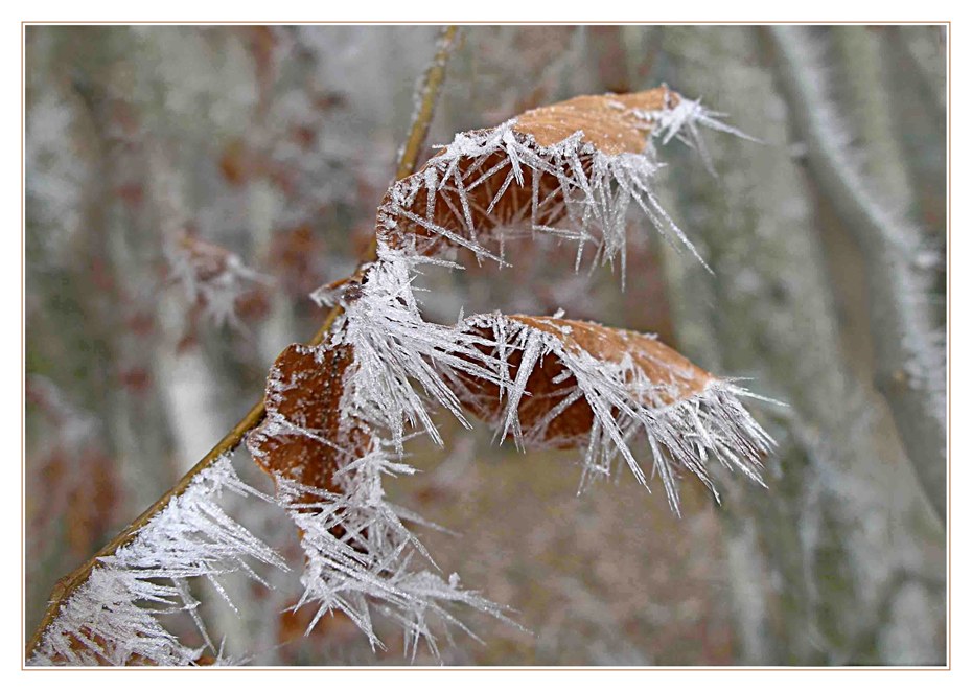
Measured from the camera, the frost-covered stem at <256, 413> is 11.2 centimeters away.
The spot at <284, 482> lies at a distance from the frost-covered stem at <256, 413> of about 1.2 centimeters.
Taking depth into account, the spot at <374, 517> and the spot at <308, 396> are 2.5 centimeters apart.
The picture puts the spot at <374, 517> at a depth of 12.1 centimeters.
